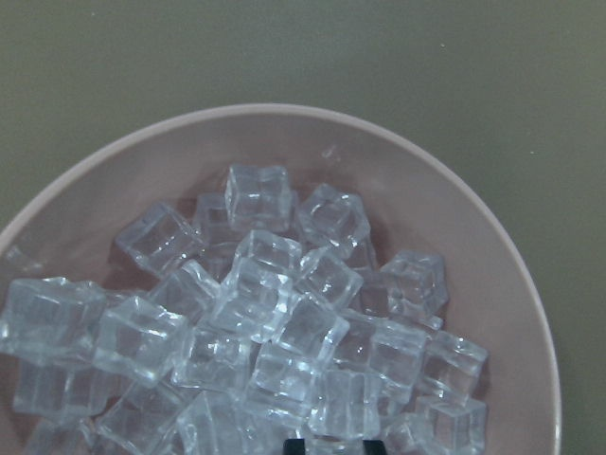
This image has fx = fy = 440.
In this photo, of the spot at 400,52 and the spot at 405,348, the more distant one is the spot at 400,52.
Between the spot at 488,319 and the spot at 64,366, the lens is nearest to the spot at 64,366.
